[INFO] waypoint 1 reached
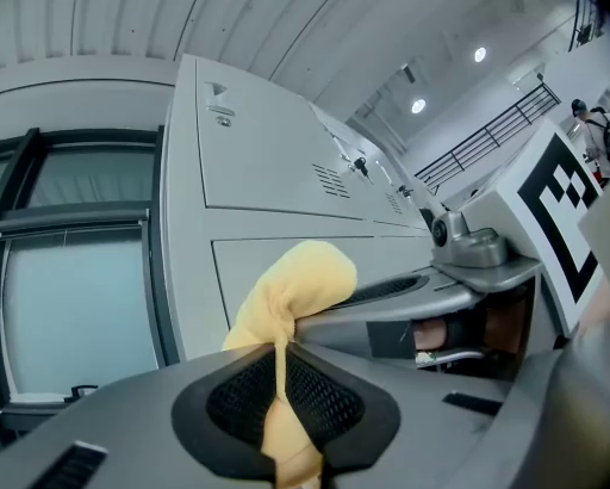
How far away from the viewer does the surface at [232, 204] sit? The distance from the camera to the surface at [232, 204] is 15.2cm.
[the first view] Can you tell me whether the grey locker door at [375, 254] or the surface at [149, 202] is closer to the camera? Between the grey locker door at [375, 254] and the surface at [149, 202], the one closer to the camera is the grey locker door at [375, 254].
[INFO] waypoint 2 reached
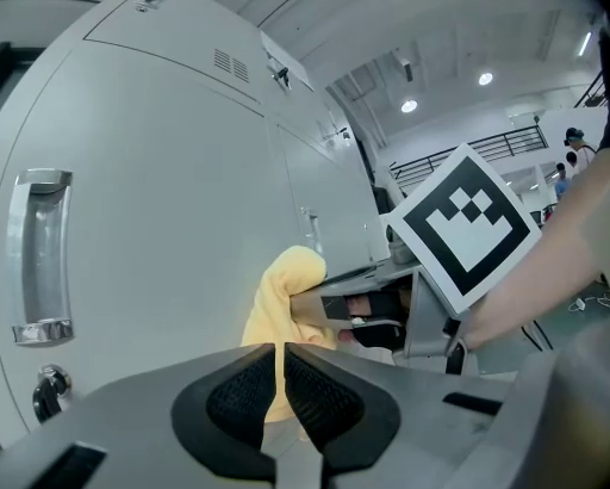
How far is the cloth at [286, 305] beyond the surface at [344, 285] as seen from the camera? The extra depth of the cloth at [286, 305] over the surface at [344, 285] is 2.6cm.
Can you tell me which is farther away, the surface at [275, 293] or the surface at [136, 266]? Depth comparison of the surface at [275, 293] and the surface at [136, 266]: the farther is the surface at [275, 293].
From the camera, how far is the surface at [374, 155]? The surface at [374, 155] has a depth from the camera of 534.5cm.
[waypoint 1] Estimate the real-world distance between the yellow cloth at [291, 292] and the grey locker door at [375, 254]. From the yellow cloth at [291, 292] to the grey locker door at [375, 254] it is 22.0cm.
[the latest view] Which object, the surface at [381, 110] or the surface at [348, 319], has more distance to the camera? Between the surface at [348, 319] and the surface at [381, 110], the one that lies farther from the camera is the surface at [381, 110].
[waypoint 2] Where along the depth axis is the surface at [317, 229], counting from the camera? The camera sees the surface at [317, 229] at a depth of 29.2cm.
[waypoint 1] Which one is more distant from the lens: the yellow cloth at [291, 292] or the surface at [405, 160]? Between the yellow cloth at [291, 292] and the surface at [405, 160], the object deeper in the scene is the surface at [405, 160].
